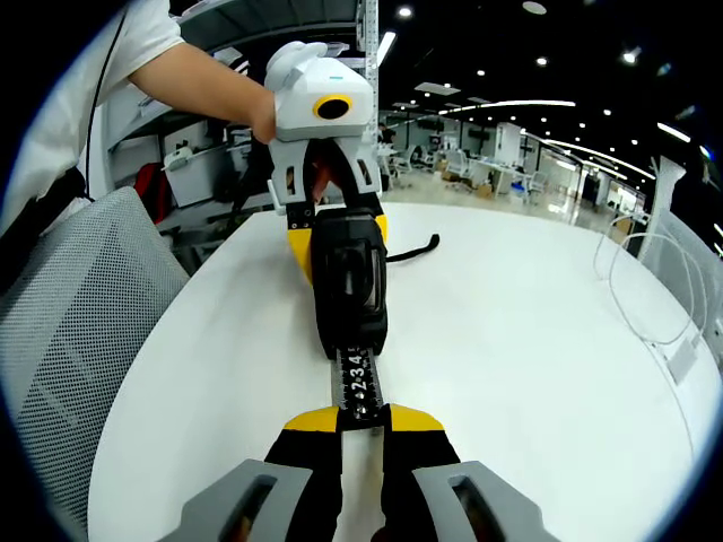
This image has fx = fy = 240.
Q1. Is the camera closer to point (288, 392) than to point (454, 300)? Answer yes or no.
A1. Yes

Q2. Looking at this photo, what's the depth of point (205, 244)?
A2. ~1195 millimetres

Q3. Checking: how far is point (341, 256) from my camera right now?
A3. ~132 millimetres

